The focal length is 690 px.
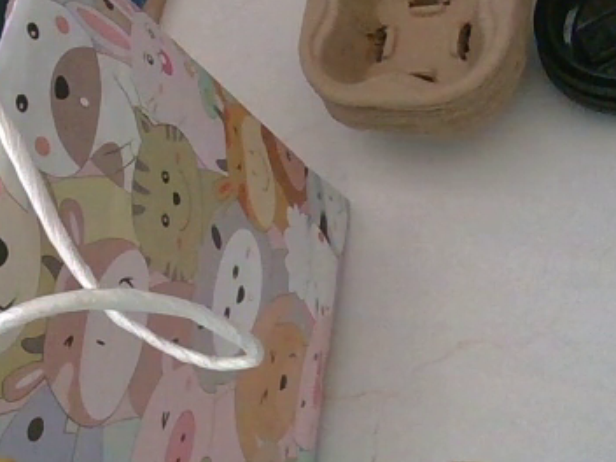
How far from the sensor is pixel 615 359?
34.0cm

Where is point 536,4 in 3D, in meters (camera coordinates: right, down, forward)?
(0.114, -0.115, 0.366)

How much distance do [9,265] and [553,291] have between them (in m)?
0.28

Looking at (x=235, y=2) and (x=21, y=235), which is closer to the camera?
(x=21, y=235)

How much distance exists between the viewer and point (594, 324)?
1.143ft

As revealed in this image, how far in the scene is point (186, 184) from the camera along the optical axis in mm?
234

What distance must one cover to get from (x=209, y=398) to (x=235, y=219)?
68mm

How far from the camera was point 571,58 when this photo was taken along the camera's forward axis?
1.172ft

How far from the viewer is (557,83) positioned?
1.183ft

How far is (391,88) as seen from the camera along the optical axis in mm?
336

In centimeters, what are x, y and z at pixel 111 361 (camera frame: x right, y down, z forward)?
(-5.7, 3.8, 19.4)

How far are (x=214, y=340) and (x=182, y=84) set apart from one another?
9.1 centimetres

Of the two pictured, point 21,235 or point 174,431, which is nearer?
point 21,235

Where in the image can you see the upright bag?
(174, 354)

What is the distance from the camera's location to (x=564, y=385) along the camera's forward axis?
0.34m

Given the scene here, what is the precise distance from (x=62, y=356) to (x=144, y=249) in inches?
1.79

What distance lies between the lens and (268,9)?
479 mm
